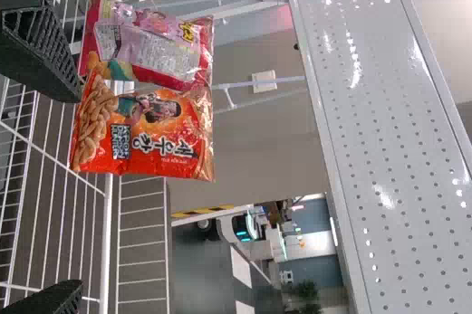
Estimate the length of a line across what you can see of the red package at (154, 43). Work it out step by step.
Actual size: about 20.7 cm
Opposite edges: (85, 32), (212, 53)
Size in the image = sqrt((212 - 85)^2 + (53 - 32)^2) = 129 px
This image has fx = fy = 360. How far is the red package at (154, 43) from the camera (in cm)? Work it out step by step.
Distance = focal length * actual size / size in the image = 360 * 20.7 / 129 = 57.8 cm
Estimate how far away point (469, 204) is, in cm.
44.8
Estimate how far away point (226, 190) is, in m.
2.15
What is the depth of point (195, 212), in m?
2.59
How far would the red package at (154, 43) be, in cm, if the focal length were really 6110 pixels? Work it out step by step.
Distance = focal length * actual size / size in the image = 6110 * 20.7 / 129 = 980.4 cm
